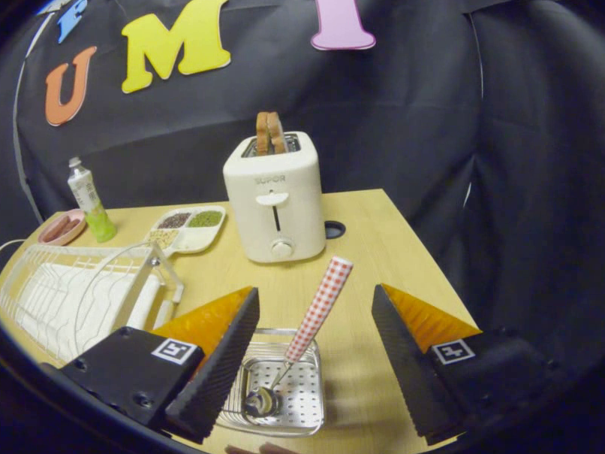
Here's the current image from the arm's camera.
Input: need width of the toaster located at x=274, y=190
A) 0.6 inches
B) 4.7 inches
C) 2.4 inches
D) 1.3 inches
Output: B) 4.7 inches
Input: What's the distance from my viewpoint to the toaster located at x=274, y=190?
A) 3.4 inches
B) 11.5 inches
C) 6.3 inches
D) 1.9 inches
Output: B) 11.5 inches
